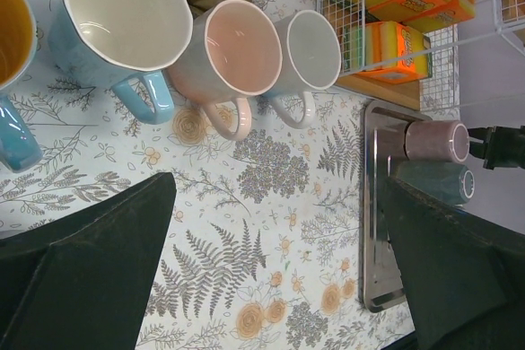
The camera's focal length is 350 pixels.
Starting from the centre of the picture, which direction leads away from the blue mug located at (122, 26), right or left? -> right
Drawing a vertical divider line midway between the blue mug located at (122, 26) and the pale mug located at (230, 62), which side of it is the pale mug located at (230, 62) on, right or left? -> right
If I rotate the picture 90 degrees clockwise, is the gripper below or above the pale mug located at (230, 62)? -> below
